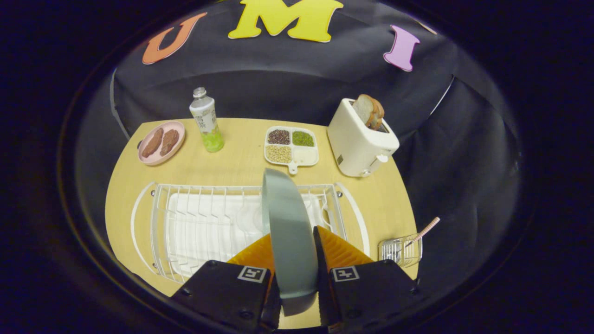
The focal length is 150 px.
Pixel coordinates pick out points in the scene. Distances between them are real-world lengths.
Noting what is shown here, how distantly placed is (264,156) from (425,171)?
0.878 metres

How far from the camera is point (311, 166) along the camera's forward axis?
450mm

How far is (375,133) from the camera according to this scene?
0.325 meters

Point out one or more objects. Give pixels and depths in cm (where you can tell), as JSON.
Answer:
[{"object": "small wire basket", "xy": [400, 251]}, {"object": "pink handle", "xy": [424, 230]}, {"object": "white wire dish rack", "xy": [204, 222]}, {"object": "grey-blue plate", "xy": [287, 232], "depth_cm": 9.1}, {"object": "wooden table", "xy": [241, 167], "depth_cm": 39.2}]

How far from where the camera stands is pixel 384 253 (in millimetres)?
290

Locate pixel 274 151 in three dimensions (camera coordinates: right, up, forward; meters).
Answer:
(-0.080, 0.068, 0.439)

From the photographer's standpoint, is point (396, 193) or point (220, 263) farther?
point (396, 193)

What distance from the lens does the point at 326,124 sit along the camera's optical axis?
2.184ft

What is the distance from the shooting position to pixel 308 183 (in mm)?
411

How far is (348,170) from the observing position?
16.59 inches

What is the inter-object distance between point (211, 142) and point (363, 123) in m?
0.409

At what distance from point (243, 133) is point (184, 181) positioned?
276 millimetres

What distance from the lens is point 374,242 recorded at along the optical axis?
0.338 m

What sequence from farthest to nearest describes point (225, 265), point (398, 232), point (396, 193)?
point (396, 193)
point (398, 232)
point (225, 265)

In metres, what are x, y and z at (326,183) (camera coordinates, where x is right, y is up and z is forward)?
(0.072, -0.039, 0.425)

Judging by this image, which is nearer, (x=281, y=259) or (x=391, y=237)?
(x=281, y=259)

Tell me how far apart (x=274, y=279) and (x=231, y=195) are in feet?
1.001

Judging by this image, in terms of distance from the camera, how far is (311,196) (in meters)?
0.378
